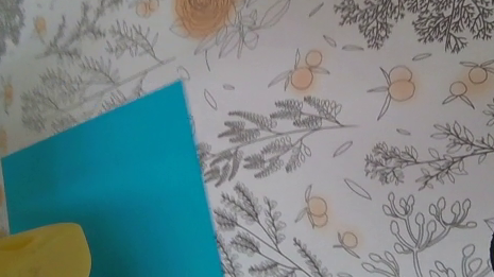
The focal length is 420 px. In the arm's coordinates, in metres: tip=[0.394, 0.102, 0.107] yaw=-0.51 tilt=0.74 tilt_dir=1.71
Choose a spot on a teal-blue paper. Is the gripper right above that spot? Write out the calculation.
Teal-blue paper: at (120, 174)
Spot straight below the gripper: (399, 188)
Error right in the picture ≈ -0.170 m
Error up in the picture ≈ 0.001 m
Picture right, in the arm's axes = (cos(yaw), sin(yaw)) = (cos(-0.51), sin(-0.51)) = (0.873, -0.488)
Picture up, in the arm's axes = (-sin(yaw), cos(yaw)) = (0.488, 0.873)
Move = error right × picture right + error up × picture up = -0.170 × (0.873, -0.488) + 0.001 × (0.488, 0.873) = (-0.148, 0.084) m
Target = tip + move = (0.394, 0.102) + (-0.148, 0.084) = (0.246, 0.186) m
Distance to move = √((-0.148)² + 0.084²) = 0.170 m
Lined up (within 0.02 m)? 0.170 ≥ 0.02, so no
